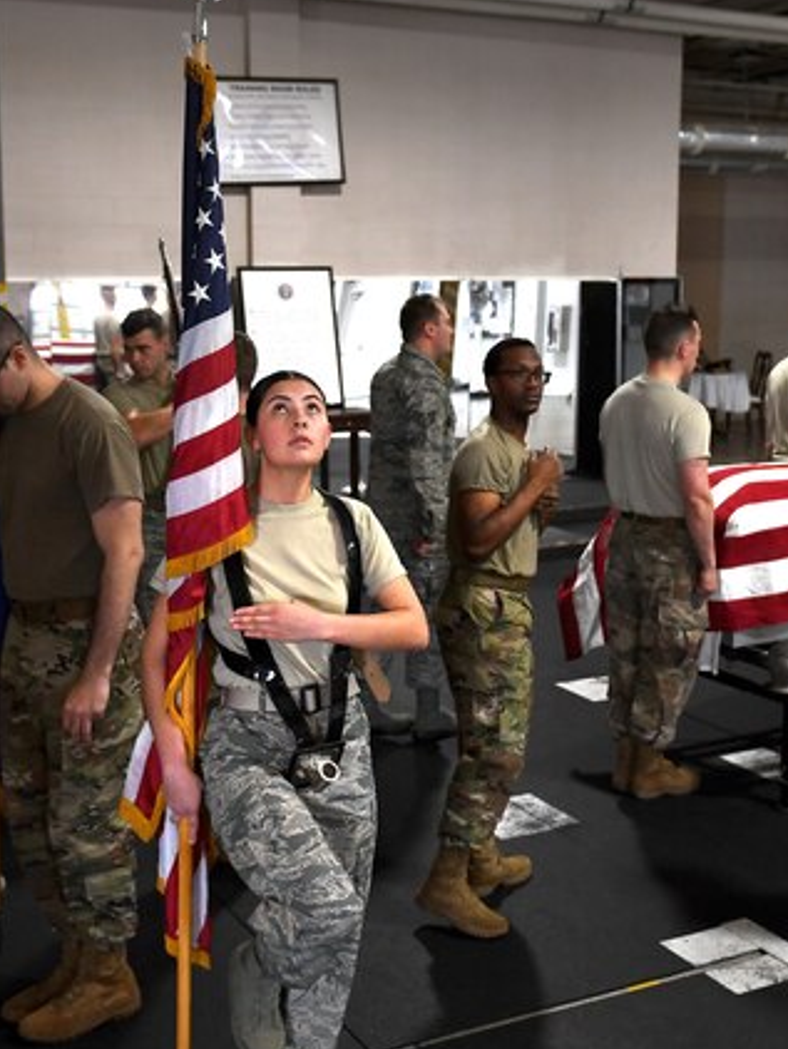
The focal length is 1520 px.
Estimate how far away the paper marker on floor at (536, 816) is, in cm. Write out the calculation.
Endpoints: (496, 836), (574, 817)
Physical size ≈ 26.2 cm
Size in the image = √((574 − 496)² + (836 − 817)²) = 80 px
Distance from the camera = focal length × physical size / size in the image = 1520 × 26.2 / 80 = 497.8 cm
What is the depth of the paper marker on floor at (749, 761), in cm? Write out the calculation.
Endpoints: (717, 758), (778, 776)
Physical size ≈ 23.3 cm
Size in the image = √((778 − 717)² + (776 − 758)²) = 64 px
Distance from the camera = focal length × physical size / size in the image = 1520 × 23.3 / 64 = 553.4 cm
